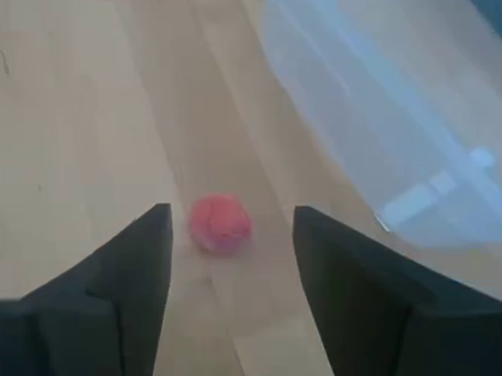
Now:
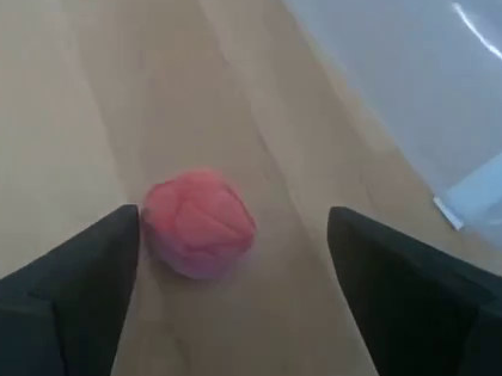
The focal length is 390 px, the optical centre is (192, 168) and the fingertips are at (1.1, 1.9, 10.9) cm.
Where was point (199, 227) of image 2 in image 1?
[221, 225]
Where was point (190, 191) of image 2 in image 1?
[217, 206]
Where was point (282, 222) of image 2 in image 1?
[273, 223]
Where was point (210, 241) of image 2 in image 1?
[230, 231]
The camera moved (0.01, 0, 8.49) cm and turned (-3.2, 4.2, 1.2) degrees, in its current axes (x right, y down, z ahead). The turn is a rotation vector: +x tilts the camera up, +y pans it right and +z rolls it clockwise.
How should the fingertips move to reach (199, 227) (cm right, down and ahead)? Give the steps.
In image 1: (221, 225)
Lens distortion: small
With the camera's turn undone = (221, 225) rotated by (3.2, -4.2, -1.2) degrees = (193, 202)
Shift in y = 202 - 227 = -25 px
Pixels from centre = 202 - 168 = 34 px
Depth = (focal length * move down - pixels from centre * move ahead) / shift = (390 * 0 - 34 * 8.49) / (-25) = (0 - 288.66) / (-25) = -288.66 / (-25) = 11.5 cm
Right of the camera = (x - centre x) * depth / focal length = (199 - 192) * 11.5 / 390 = 0.2 cm
Down from the camera = (y - centre y) * depth / focal length = (227 - 168) * 11.5 / 390 = 1.7 cm
Offset = (right, down, depth) - fingertips = (0.2, 1.7, 11.5) - (1.1, 1.9, 10.9) = (-0.9, -0.2, 0.6) cm
Would the fingertips close on that exact spot? maybe
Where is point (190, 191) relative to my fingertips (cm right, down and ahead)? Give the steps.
In image 1: (217, 206)
Lens distortion: small
With the camera's turn undone = (217, 206) rotated by (3.2, -4.2, -1.2) degrees = (189, 184)
Shift in y = 184 - 191 = -7 px, too small to triangulate
Depth ~ 11.2 cm
Right of the camera = (x - centre x) * depth / focal length = (190 - 192) * 11.2 / 390 = -0.1 cm
Down from the camera = (y - centre y) * depth / focal length = (191 - 168) * 11.2 / 390 = 0.7 cm
Offset = (right, down, depth) - fingertips = (-0.1, 0.7, 11.2) - (1.1, 1.9, 10.9) = (-1.2, -1.2, 0.3) cm
Would the fingertips close on that exact spot? maybe
